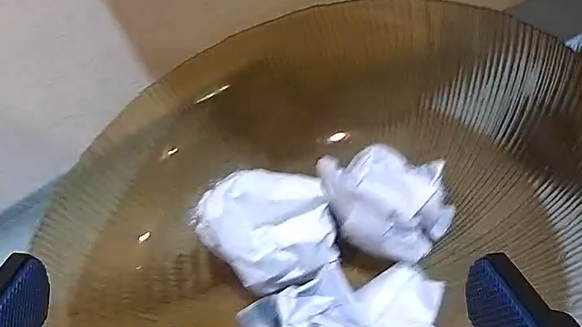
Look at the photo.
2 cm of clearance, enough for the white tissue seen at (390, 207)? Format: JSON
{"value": false}
